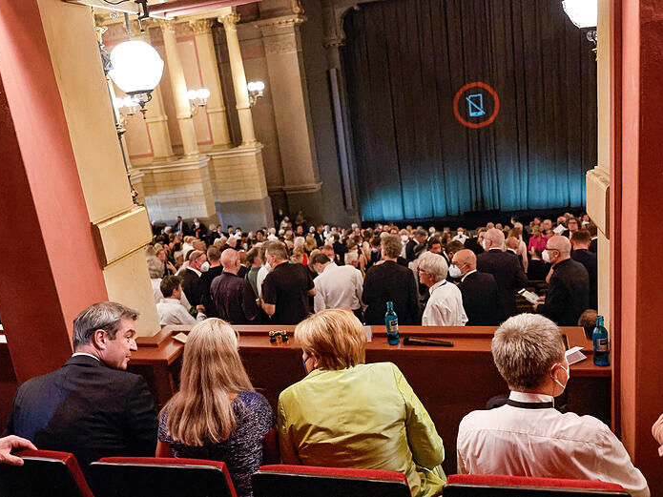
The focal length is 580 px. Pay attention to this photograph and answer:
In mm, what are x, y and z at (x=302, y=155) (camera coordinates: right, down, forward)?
(-700, -2258, 14170)

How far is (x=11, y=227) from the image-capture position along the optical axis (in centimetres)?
277

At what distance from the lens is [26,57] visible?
8.71 ft

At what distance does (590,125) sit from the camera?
45.0 feet

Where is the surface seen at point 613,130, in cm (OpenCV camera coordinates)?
(102, -43, 212)

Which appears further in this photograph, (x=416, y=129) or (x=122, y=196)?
(x=416, y=129)

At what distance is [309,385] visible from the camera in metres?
2.08

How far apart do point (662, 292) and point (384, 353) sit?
4.15 ft

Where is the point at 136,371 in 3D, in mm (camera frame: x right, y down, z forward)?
(-1075, 680, 3193)

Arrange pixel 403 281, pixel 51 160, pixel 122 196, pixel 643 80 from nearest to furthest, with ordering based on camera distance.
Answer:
pixel 643 80
pixel 51 160
pixel 122 196
pixel 403 281

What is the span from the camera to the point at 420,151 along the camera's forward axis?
14.8 meters

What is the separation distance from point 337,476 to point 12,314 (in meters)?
2.11

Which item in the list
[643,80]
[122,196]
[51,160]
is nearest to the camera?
[643,80]

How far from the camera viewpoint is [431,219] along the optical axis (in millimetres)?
15118

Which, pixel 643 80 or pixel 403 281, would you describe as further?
pixel 403 281

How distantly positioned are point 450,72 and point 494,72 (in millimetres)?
1016

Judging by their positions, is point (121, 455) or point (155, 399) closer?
point (121, 455)

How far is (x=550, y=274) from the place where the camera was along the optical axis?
4.53 meters

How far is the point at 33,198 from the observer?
8.80 feet

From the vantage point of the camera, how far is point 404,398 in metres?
2.06

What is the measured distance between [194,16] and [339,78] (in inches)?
142

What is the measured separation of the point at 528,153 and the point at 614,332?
1275cm

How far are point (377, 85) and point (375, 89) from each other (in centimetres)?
10
